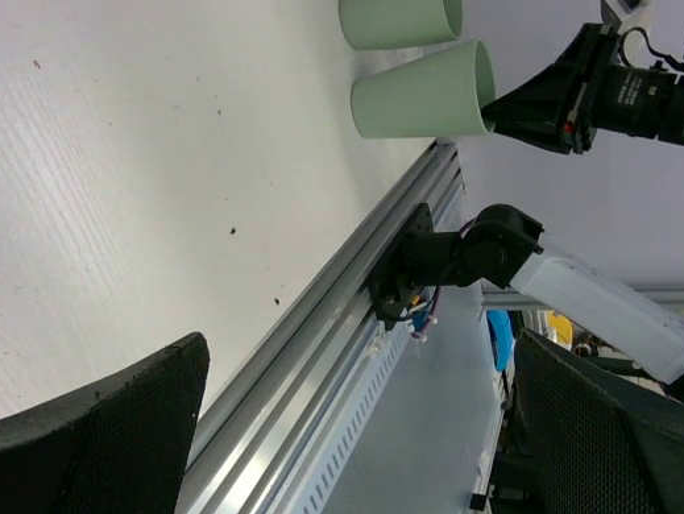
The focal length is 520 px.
1. What's the straight distance from the surface at (386, 129) over to the surface at (649, 0)? Answer in metres. Just the number.
0.265
2. The surface at (343, 96) — depth? Answer in metres. Just the number.
0.506
3. depth from camera for the surface at (435, 104)
Answer in metres. Just the number.
0.473
4. Who's farther from the camera here, the surface at (460, 421) or the surface at (649, 0)?
surface at (460, 421)
5. Distance of the surface at (386, 129) from the lens? Answer in metres. Just the number.
0.519
6. What depth would a depth sensor at the camera report for the surface at (178, 293)? Answer in metres. Just the number.
0.310
7. Please estimate how far the surface at (359, 13) lies from the surface at (435, 104). Answer in metres. Just the number.
0.117
